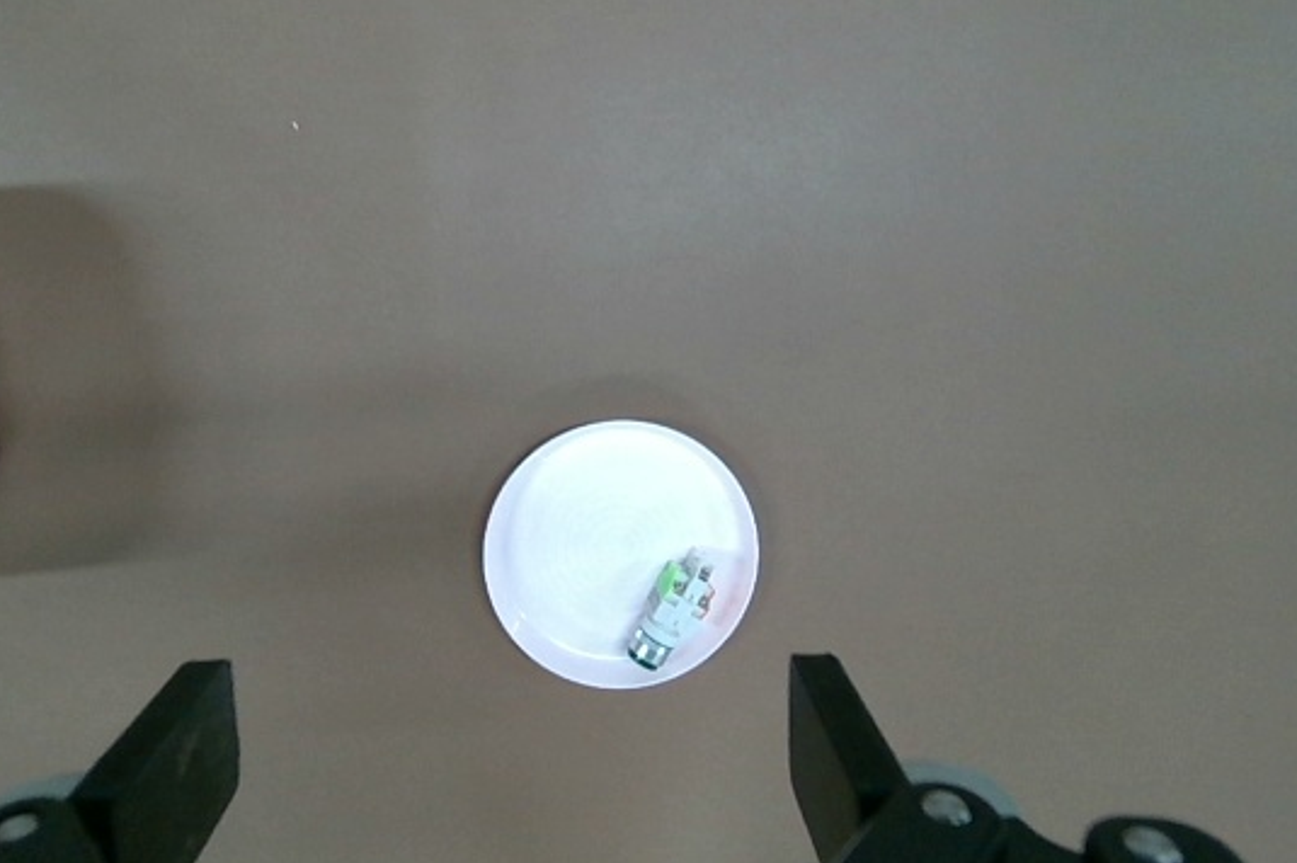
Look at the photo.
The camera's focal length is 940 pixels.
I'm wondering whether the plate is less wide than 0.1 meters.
No.
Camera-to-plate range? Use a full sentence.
The range from the camera to the plate is 0.635 meters.
